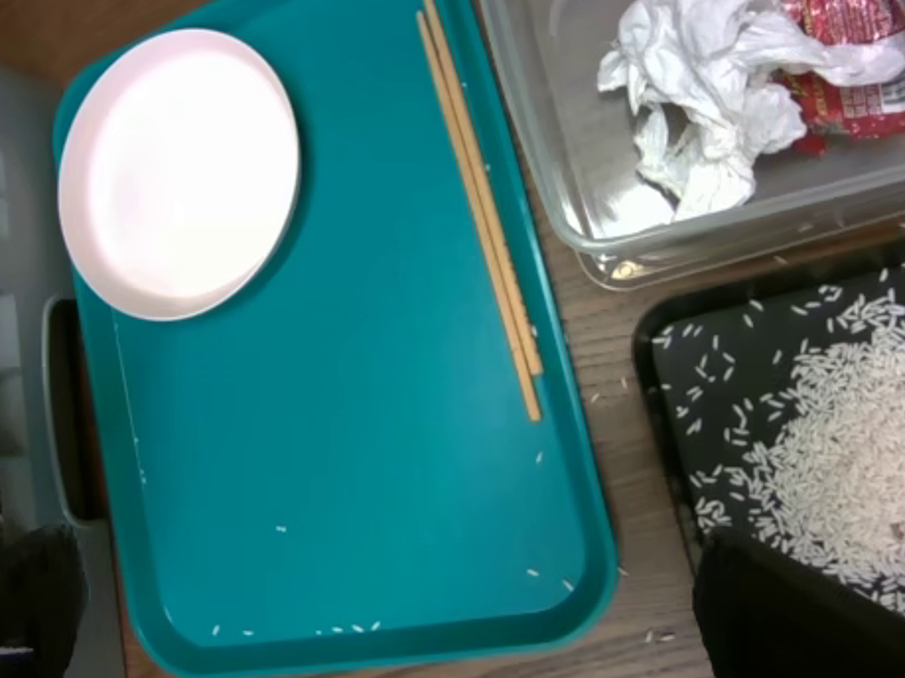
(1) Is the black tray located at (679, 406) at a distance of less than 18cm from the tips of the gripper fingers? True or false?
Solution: False.
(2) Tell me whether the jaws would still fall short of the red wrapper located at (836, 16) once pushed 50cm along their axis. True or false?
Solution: False.
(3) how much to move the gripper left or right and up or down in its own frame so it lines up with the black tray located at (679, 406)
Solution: Right 14.3cm, then down 9.6cm.
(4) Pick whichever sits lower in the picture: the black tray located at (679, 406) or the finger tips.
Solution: The finger tips.
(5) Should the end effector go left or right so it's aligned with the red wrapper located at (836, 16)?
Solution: right
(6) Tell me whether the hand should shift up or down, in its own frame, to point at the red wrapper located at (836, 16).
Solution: Up.
